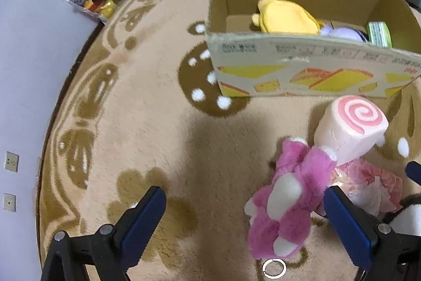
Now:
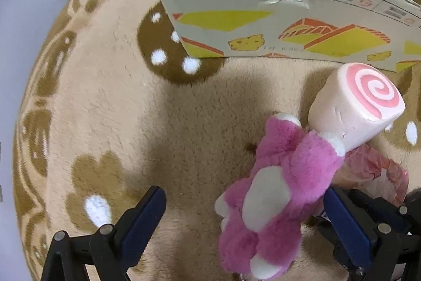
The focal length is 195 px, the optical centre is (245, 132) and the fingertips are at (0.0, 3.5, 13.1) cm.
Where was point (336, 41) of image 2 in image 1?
[332, 80]
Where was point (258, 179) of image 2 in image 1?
[278, 183]
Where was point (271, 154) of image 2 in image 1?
[286, 165]
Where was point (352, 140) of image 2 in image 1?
[344, 152]
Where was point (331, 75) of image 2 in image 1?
[328, 107]
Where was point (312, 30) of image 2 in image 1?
[313, 75]
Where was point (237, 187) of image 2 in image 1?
[262, 191]
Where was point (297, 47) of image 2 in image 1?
[304, 87]
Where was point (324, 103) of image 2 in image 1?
[323, 127]
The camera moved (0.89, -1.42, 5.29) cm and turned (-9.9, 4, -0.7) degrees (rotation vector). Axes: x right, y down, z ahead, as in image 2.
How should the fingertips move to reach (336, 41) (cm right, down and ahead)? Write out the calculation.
In image 1: (332, 80)
Lens distortion: too large to triangulate
Depth ≈ 12.6 cm
Right of the camera ≈ 7.1 cm
Down from the camera ≈ -7.1 cm
Offset = (right, down, depth) - fingertips = (7.1, -7.1, 12.6) - (0.0, 3.5, 13.1) = (7.1, -10.6, -0.5) cm
If I closed now, would that point be between the fingertips? no
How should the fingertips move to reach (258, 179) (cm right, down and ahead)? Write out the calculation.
In image 1: (278, 183)
Lens distortion: small
Without the rotation = (278, 183) rotated by (9.9, -4, 0.7) degrees = (263, 148)
Disparity in y = 148 - 179 = -31 px
Pixels from centre = 148 - 132 = 16 px
Depth = (focal length × move down - pixels from centre × move ahead) / disparity = (195 × (-1.42) - 16 × 5.29) / (-31) = (-276.9 - 84.64) / (-31) = -361.54 / (-31) = 11.7 cm
Right of the camera = (x - centre x) × depth / focal length = (258 - 245) × 11.7 / 195 = 0.8 cm
Down from the camera = (y - centre y) × depth / focal length = (179 - 132) × 11.7 / 195 = 2.8 cm
Offset = (right, down, depth) - fingertips = (0.8, 2.8, 11.7) - (0.0, 3.5, 13.1) = (0.8, -0.7, -1.4) cm
If I closed now, would that point be between the fingertips? yes
